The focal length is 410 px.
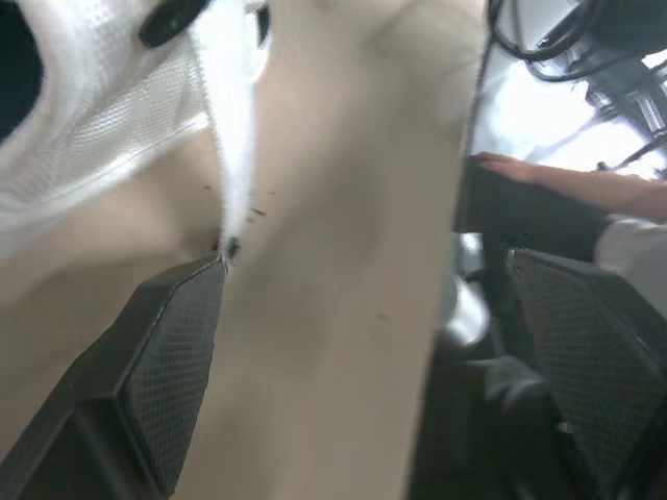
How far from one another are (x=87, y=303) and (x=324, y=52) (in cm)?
16.7

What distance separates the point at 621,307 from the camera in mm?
68

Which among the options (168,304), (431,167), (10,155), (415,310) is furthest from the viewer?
(431,167)

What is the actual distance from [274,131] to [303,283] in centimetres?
6.4

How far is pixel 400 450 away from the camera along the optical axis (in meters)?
0.111

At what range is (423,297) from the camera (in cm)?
14.8

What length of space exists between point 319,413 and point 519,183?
3.276 ft

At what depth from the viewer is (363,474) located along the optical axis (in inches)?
4.04

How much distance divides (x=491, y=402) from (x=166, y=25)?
27.2cm

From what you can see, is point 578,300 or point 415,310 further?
point 415,310

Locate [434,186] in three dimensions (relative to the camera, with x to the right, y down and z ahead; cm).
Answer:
(4.5, -2.8, 19.0)

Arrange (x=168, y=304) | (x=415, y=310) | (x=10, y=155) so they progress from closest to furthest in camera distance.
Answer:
(x=168, y=304) < (x=10, y=155) < (x=415, y=310)

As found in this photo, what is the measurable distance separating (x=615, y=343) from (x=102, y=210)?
115 millimetres

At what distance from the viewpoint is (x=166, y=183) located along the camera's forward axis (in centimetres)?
11.8

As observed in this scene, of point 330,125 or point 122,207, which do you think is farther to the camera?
point 330,125

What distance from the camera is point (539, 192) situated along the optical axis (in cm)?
94.0

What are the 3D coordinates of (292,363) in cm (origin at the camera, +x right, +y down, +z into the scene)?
(-1.2, 3.0, 10.8)

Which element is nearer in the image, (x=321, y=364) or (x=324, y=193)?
(x=321, y=364)

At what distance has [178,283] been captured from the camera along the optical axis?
0.247 ft

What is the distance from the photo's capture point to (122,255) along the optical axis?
0.335 ft

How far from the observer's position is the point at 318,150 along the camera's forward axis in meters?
0.161

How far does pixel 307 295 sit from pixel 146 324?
61 mm

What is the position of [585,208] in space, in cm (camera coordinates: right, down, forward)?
(52.9, -8.5, 87.3)
